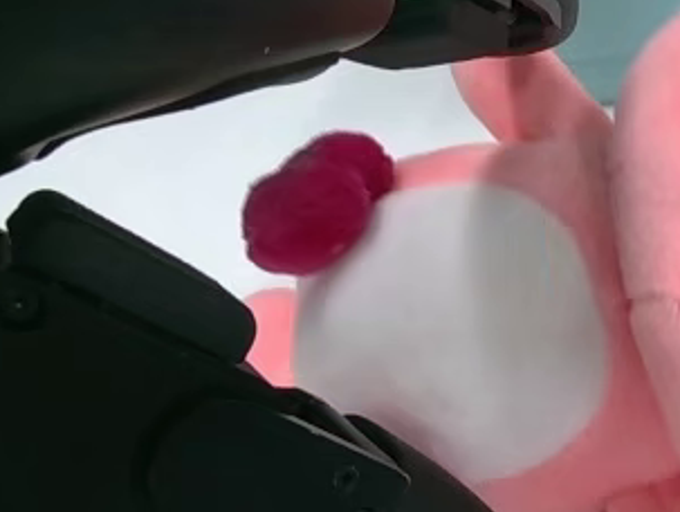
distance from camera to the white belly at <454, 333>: 14.2 cm
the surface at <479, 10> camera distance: 12.4 cm
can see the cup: no
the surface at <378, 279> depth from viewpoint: 14.6 cm
